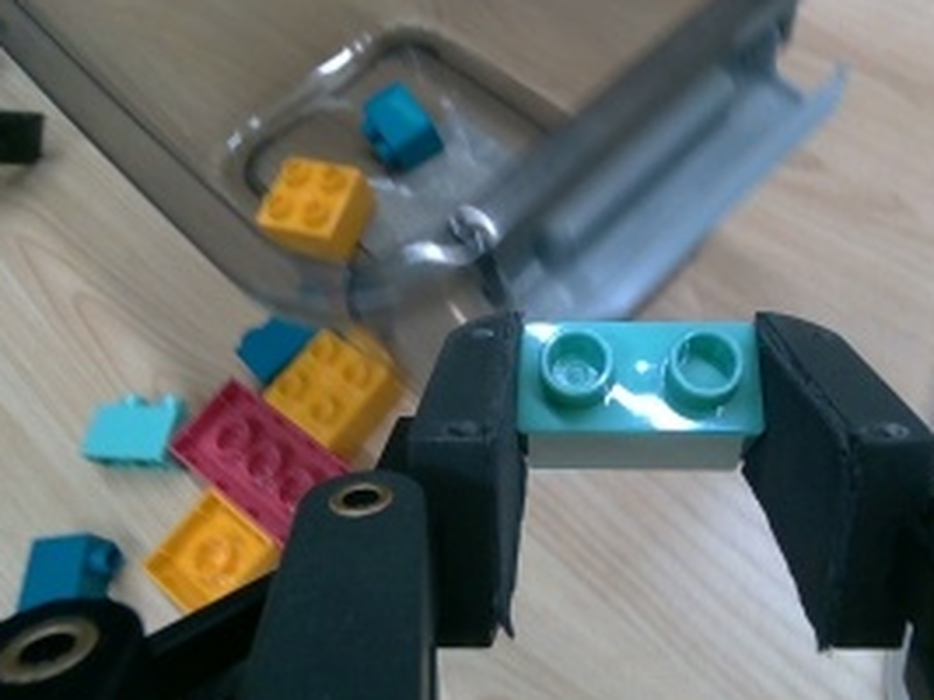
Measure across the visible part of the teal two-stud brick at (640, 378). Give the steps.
True size ~ 1.8 cm
Edges: (640, 323), (640, 467)
Size in the image = 467 - 323 = 144 px
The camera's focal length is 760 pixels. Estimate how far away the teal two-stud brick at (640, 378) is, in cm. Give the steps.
Distance = focal length * true size / size in the image = 760 * 1.8 / 144 = 9.5 cm
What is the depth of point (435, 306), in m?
0.145
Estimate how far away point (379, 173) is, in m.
0.319
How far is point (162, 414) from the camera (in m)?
0.261
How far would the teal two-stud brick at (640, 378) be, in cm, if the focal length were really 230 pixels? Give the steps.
Distance = focal length * true size / size in the image = 230 * 1.8 / 144 = 2.9 cm
